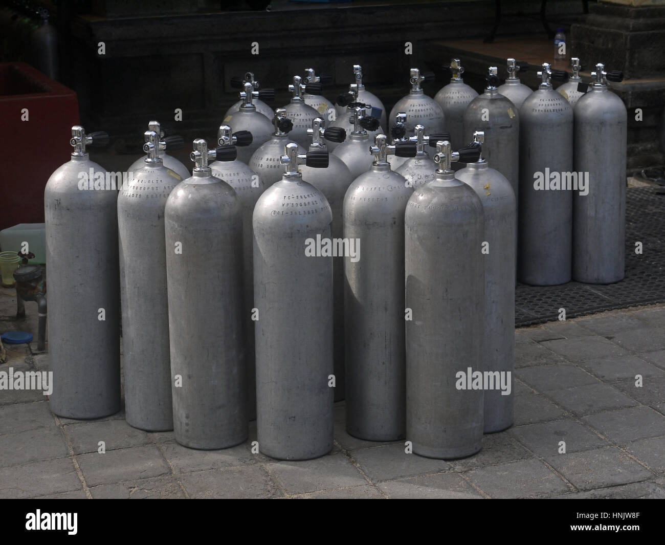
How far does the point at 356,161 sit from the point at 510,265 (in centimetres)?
88

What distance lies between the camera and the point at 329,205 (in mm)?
4180

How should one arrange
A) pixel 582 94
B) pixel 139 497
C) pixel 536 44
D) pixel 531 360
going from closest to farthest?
pixel 139 497 → pixel 531 360 → pixel 582 94 → pixel 536 44

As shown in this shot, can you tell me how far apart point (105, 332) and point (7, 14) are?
326 inches

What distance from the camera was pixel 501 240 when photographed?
4.29m

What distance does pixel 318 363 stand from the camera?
4.04m

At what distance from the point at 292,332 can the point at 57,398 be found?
121 cm

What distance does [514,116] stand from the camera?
5938mm

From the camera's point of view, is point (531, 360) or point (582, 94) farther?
point (582, 94)

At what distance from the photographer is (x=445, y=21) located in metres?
11.1

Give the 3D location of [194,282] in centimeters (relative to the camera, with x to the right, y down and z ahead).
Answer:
(-51, 4, 404)

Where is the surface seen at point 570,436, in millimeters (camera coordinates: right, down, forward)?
(955, 660, 4359)

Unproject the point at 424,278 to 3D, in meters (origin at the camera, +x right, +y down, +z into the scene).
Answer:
(0.34, 0.02, 3.97)

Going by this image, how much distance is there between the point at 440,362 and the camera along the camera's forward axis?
13.2 ft

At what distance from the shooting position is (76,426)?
4488mm

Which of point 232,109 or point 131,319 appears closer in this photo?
point 131,319

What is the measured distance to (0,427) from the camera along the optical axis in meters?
4.49

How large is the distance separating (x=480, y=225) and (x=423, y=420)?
2.54 feet

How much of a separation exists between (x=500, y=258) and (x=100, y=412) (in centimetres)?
177

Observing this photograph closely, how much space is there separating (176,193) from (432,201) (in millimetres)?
944

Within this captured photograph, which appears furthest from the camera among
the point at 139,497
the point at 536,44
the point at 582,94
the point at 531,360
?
the point at 536,44

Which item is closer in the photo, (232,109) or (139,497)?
(139,497)

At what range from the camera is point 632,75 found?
8.64m
